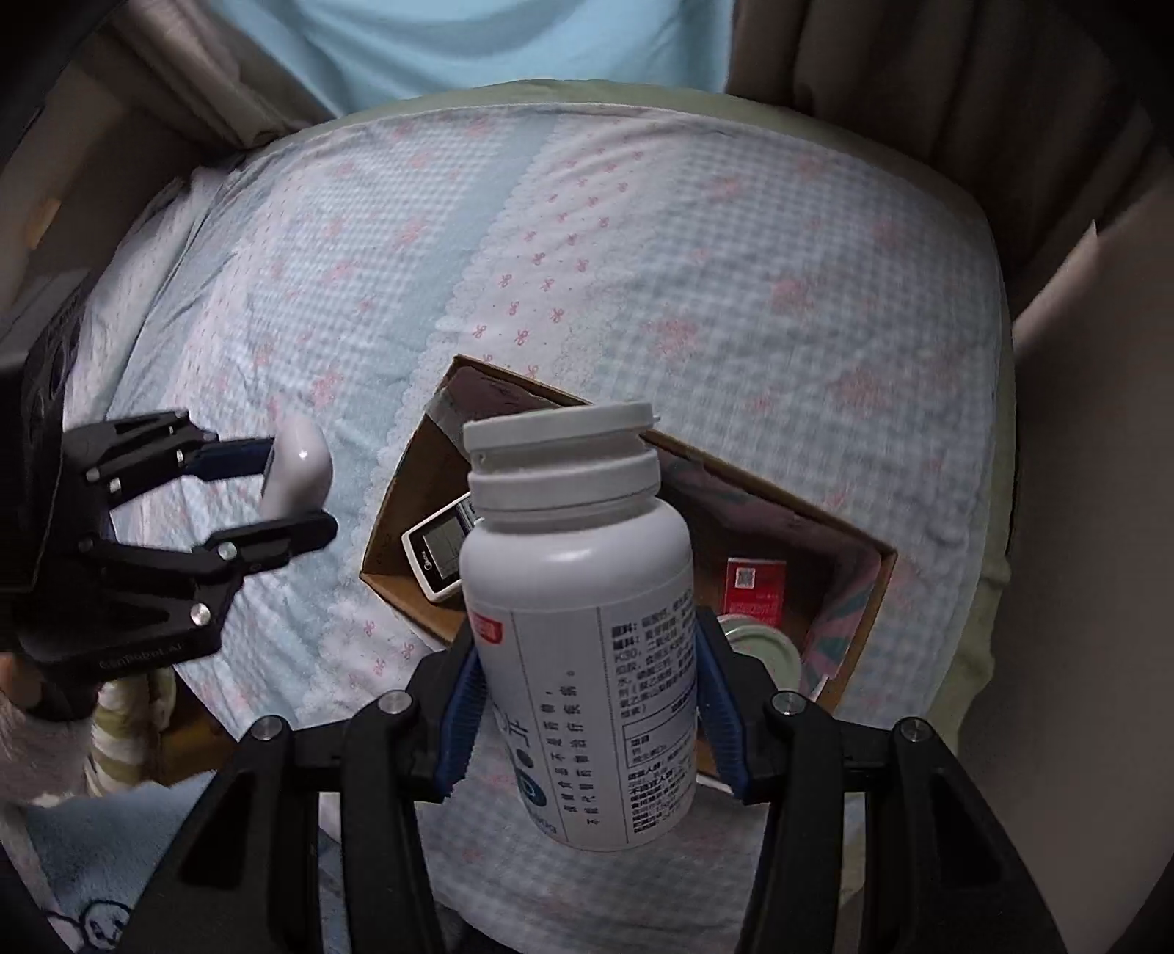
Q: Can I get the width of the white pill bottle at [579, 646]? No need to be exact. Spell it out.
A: two inches
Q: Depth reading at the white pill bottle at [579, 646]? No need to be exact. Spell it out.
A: three inches
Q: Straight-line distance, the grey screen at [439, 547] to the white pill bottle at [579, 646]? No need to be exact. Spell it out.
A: ten inches
